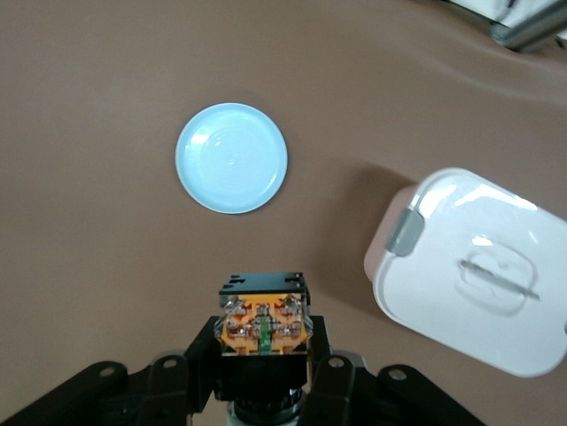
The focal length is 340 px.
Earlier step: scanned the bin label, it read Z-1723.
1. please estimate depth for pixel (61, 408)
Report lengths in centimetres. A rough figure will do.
9 centimetres
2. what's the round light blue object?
It looks like a small plate.
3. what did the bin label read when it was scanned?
The bin label read Z-1723.
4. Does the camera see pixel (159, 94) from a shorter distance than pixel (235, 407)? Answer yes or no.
no
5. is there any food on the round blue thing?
No, it's empty.
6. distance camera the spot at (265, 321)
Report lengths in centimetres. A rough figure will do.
13 centimetres
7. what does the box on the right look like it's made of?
It looks like plastic.
